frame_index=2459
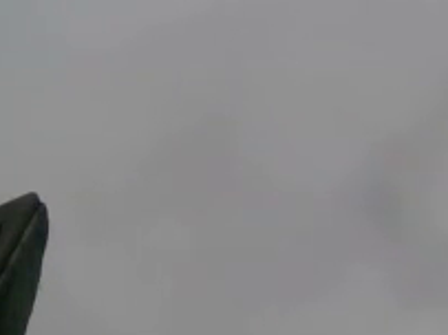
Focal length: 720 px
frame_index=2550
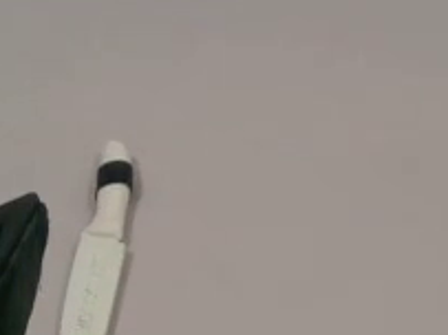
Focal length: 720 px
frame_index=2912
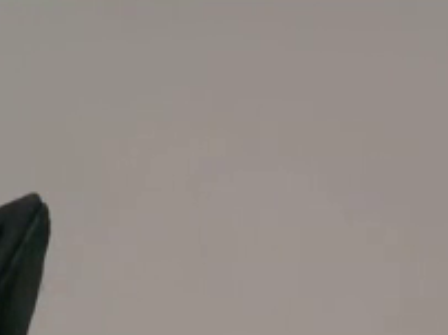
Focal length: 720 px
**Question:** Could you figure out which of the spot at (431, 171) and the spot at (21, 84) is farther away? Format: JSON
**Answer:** {"estimate": "spot at (21, 84)"}

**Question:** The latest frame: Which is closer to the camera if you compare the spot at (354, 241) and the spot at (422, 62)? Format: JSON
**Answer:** {"estimate": "spot at (354, 241)"}

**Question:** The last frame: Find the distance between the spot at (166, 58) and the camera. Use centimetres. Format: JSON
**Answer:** {"estimate_cm": 58}

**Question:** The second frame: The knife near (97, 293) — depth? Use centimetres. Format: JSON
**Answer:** {"estimate_cm": 36}

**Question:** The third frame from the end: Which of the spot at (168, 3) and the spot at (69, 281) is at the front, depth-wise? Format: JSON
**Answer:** {"estimate": "spot at (168, 3)"}

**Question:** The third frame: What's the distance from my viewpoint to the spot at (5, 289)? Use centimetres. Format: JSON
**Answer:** {"estimate_cm": 10}

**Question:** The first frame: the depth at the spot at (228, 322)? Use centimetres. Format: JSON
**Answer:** {"estimate_cm": 30}

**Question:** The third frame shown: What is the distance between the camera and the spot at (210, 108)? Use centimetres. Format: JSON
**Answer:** {"estimate_cm": 52}

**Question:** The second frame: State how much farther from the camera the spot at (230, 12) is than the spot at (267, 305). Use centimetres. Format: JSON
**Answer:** {"estimate_cm": 25}

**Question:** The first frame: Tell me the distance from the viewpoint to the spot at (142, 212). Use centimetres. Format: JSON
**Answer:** {"estimate_cm": 29}

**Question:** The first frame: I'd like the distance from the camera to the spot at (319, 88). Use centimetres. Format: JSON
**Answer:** {"estimate_cm": 23}

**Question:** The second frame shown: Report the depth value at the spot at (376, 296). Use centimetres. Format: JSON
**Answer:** {"estimate_cm": 35}

